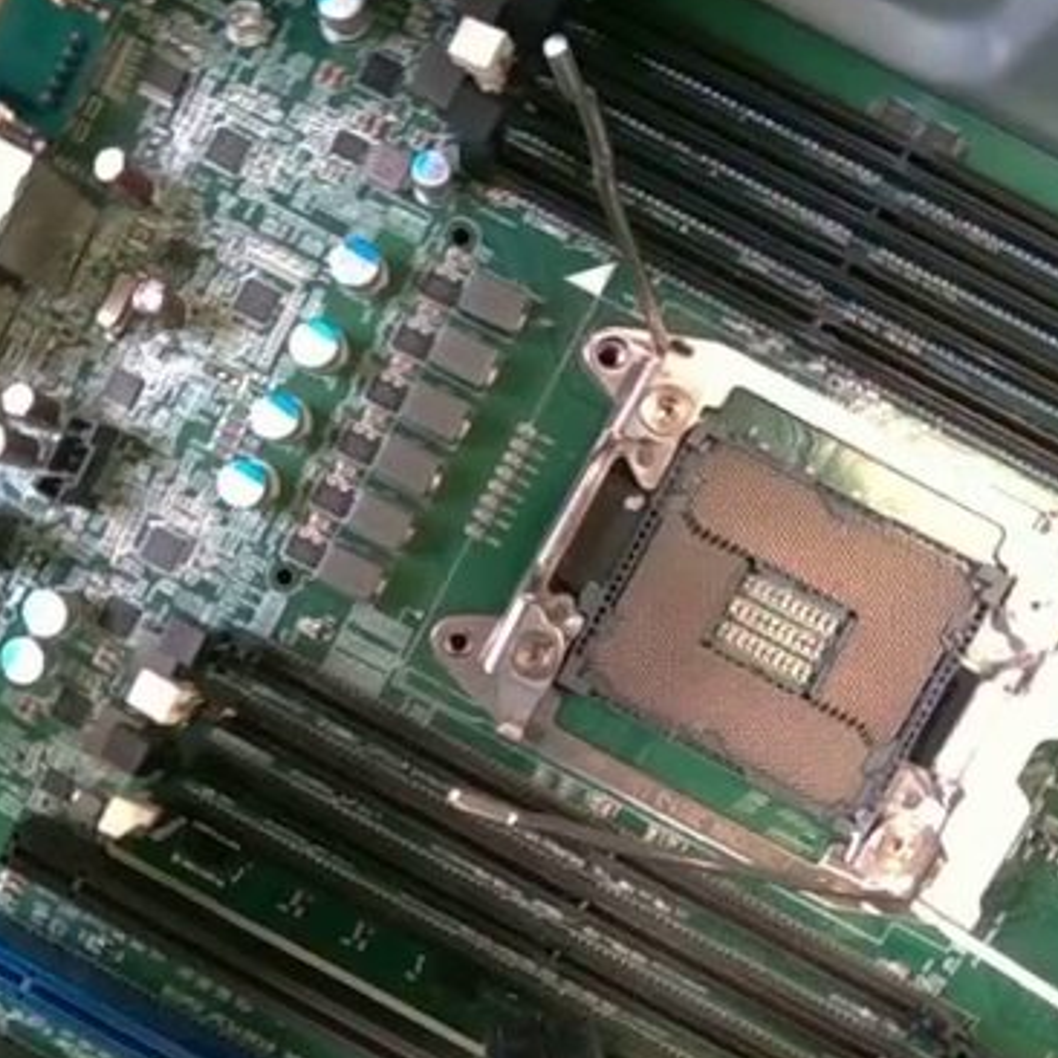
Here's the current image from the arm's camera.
If this photo were mirrored side-to-side, on which side of centre would the square CPU socket be: right or left?
a. left b. right
a
Would panning the wrist camera slightly left bring the square CPU socket nearer the image centre?
a. yes b. no
b
